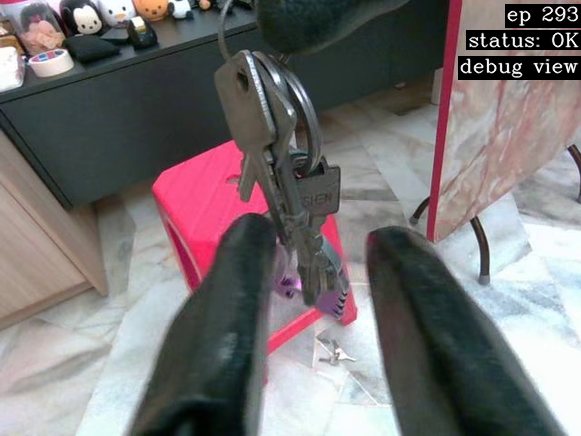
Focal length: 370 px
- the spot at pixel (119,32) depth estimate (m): 1.01
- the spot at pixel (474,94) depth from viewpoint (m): 0.59
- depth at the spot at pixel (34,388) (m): 0.91
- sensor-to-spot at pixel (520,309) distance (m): 0.91
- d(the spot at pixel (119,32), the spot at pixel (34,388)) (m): 0.95
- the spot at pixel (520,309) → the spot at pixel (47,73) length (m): 1.29
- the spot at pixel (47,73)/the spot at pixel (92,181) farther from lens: spot at pixel (92,181)
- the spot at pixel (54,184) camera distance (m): 0.99
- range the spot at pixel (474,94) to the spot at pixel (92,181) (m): 0.97
